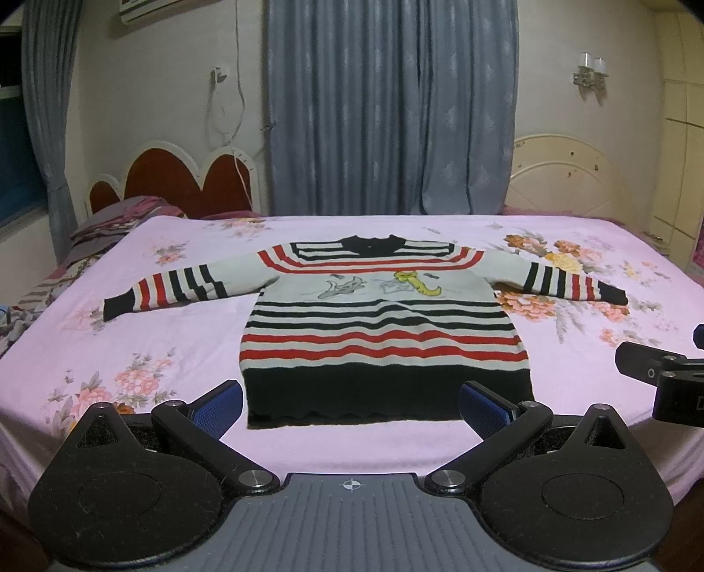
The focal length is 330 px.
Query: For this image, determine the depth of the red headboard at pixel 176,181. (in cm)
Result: Roughly 192.1cm
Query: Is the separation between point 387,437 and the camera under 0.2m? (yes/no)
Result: No
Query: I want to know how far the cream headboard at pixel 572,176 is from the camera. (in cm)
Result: Roughly 197.1cm
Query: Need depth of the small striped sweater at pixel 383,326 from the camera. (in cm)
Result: Roughly 52.1cm
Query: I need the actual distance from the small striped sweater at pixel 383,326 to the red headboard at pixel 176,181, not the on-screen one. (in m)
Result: Roughly 2.094m
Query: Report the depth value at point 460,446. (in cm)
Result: Roughly 33.7cm
